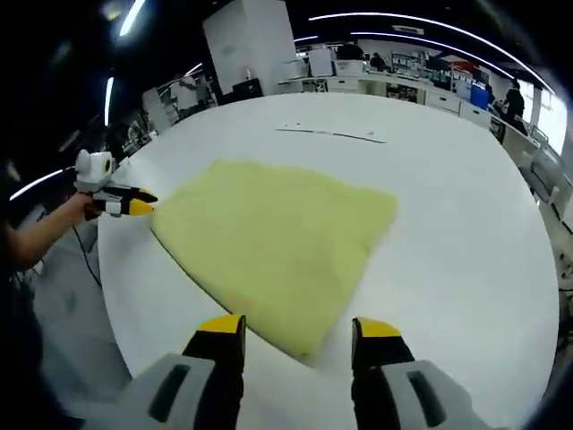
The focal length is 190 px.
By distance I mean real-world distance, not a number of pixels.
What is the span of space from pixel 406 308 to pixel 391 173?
8.20 inches

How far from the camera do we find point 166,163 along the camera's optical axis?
20.21 inches

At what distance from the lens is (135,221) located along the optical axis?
31.7cm

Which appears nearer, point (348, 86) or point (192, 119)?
point (192, 119)

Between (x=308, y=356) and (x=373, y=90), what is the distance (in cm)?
294.6

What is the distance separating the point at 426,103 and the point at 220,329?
91.82 inches

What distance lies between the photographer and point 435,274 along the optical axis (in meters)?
0.15

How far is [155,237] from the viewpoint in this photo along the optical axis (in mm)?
258

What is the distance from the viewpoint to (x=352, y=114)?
0.48m

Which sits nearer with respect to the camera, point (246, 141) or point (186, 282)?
point (186, 282)

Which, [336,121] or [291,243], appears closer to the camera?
[291,243]

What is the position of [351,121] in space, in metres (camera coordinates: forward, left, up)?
(0.431, -0.150, 0.291)

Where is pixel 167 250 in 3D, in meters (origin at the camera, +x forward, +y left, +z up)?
(0.232, 0.188, -0.030)

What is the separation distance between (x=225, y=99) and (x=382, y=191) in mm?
3037

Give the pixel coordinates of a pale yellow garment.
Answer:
(269, 242)

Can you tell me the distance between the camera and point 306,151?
342 mm

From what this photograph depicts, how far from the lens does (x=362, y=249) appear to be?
181 mm

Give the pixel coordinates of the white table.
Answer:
(466, 215)

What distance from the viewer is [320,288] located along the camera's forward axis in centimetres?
16.5
